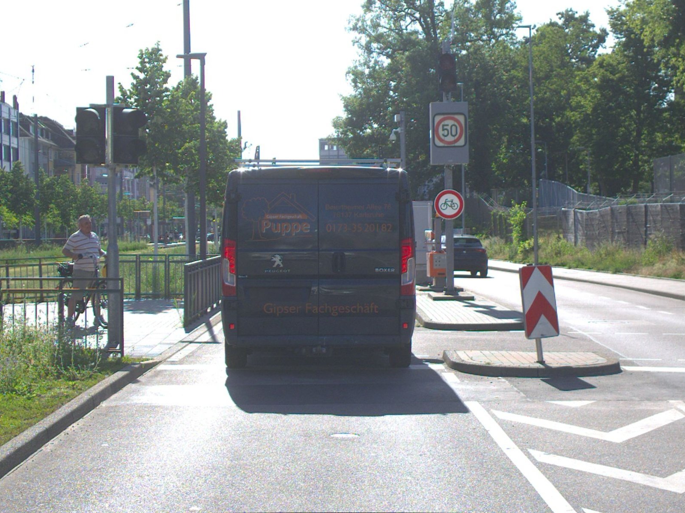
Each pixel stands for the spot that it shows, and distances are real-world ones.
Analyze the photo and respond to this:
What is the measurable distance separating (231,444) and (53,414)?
5.64 feet

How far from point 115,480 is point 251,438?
6.70 feet

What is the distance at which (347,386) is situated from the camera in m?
14.2

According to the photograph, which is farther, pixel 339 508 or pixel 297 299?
pixel 297 299

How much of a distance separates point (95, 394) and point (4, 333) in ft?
7.56

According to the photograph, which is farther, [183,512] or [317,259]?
[317,259]

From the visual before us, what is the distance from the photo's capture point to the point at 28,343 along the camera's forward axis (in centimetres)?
1557

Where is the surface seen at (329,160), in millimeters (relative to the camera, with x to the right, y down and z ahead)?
(-132, -974, 14916)

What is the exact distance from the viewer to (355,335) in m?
14.6

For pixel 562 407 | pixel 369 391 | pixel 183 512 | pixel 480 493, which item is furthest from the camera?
pixel 369 391

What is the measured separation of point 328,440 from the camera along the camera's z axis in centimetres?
1062

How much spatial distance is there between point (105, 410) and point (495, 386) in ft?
13.4

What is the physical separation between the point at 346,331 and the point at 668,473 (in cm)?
583

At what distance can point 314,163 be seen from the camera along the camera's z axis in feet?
51.9

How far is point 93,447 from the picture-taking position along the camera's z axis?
10092 millimetres

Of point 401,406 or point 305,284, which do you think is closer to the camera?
point 401,406

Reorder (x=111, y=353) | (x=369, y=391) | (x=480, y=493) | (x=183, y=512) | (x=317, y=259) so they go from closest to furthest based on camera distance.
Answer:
(x=183, y=512)
(x=480, y=493)
(x=369, y=391)
(x=317, y=259)
(x=111, y=353)

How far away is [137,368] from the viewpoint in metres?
14.9

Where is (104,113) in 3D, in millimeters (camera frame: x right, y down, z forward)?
(-3085, -1842, 18979)

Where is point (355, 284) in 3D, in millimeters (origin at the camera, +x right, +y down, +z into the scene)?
(134, 277, 14670)

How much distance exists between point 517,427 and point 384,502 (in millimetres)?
3173

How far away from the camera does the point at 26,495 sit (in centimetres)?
829

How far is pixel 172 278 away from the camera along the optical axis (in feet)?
104
